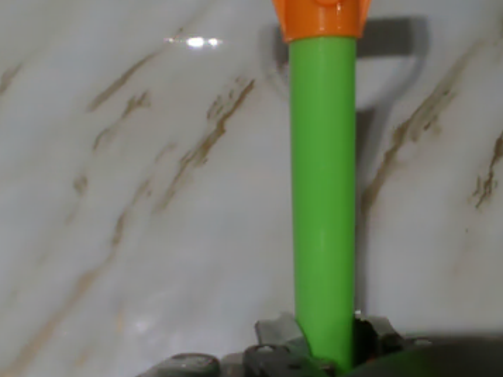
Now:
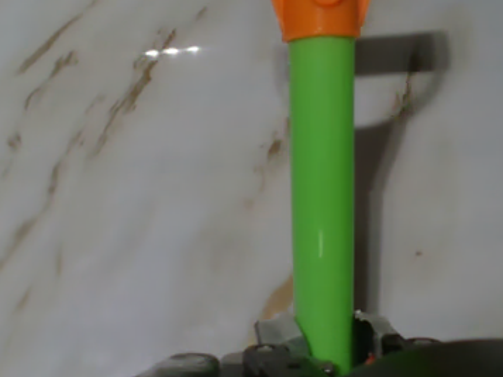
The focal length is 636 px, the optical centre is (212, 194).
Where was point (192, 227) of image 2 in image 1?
[257, 298]
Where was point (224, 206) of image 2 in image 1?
[292, 279]
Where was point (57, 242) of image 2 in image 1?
[119, 298]
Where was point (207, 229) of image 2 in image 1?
[273, 303]
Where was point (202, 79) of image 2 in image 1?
[278, 138]
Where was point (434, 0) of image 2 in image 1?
out of view
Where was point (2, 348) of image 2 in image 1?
out of view
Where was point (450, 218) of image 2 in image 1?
out of view
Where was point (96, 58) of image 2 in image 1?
[170, 102]
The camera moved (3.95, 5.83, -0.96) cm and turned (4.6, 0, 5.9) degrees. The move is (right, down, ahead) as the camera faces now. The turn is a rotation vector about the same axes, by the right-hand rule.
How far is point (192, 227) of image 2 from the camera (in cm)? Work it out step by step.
Match in image 1: (257, 298)
Lens distortion: small
Without the rotation = (257, 298) rotated by (-4.6, 0, -5.9) degrees = (271, 346)
Parallax in y = 346 - 227 = 119 px
Pixels from centre = 346 - 194 = 152 px
Depth = (focal length * move down - pixels from centre * move ahead) / parallax = (636 * 5.83 - 152 * (-0.96)) / 119 = (3707.88 - (-145.92)) / 119 = 3853.8 / 119 = 32.4 cm
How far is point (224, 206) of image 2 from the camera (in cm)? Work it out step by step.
Match in image 1: (292, 279)
Lens distortion: small
Without the rotation = (292, 279) rotated by (-4.6, 0, -5.9) degrees = (304, 323)
Parallax in y = 323 - 206 = 117 px
Pixels from centre = 323 - 194 = 129 px
Depth = (focal length * move down - pixels from centre * move ahead) / parallax = (636 * 5.83 - 129 * (-0.96)) / 117 = (3707.88 - (-123.84)) / 117 = 3831.72 / 117 = 32.7 cm
